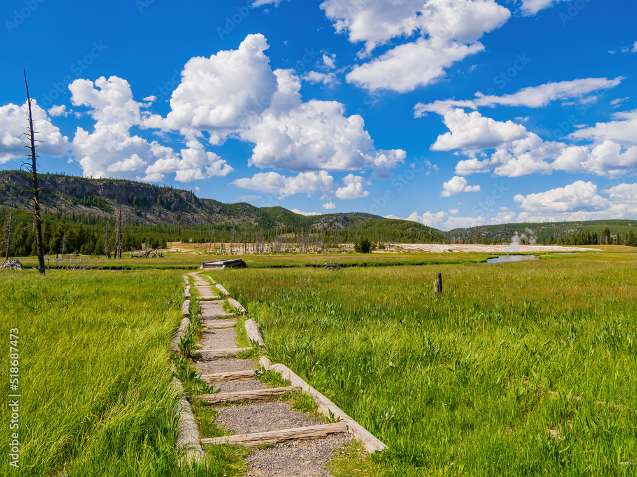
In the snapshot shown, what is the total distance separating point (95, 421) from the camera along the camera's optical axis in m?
3.56

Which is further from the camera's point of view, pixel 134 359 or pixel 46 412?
pixel 134 359

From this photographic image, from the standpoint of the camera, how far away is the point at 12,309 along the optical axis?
8.12 meters

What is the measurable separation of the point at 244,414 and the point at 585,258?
268ft

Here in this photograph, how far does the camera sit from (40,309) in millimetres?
8570

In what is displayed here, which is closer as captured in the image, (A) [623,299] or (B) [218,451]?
(B) [218,451]

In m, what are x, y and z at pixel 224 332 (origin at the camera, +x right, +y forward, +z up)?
(-2.61, 8.98, -2.61)

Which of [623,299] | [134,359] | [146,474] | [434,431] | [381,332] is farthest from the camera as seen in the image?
[623,299]

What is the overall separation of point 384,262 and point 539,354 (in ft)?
182

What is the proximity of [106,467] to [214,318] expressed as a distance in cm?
788

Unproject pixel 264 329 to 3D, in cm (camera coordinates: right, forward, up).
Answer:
(-134, 806, -228)

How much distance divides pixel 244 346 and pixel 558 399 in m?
5.92

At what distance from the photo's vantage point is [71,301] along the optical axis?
9734 mm

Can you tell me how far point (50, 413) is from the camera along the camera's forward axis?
3543mm

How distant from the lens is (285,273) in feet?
96.9

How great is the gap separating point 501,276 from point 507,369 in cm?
2089

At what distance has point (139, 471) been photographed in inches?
109

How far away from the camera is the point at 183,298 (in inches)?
482

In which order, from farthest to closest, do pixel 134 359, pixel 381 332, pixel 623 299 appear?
pixel 623 299
pixel 381 332
pixel 134 359

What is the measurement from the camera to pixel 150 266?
168ft

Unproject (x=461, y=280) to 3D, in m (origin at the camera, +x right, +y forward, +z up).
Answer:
(9.90, 22.41, -2.93)

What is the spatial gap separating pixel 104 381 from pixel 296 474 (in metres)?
2.97

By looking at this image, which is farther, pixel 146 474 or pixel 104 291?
pixel 104 291
